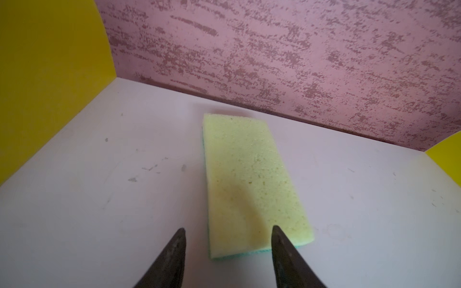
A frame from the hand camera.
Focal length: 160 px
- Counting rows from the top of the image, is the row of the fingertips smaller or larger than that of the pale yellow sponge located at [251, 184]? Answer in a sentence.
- The row number is larger for the fingertips.
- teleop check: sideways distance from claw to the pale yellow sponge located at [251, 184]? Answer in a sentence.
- For the fingers to line up with the pale yellow sponge located at [251, 184], the hand should shift 1.8 cm to the right.
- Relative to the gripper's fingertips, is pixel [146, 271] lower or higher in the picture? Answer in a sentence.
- In the picture, pixel [146, 271] appears lower than the gripper's fingertips.
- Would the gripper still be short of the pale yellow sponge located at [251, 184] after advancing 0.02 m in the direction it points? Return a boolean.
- true
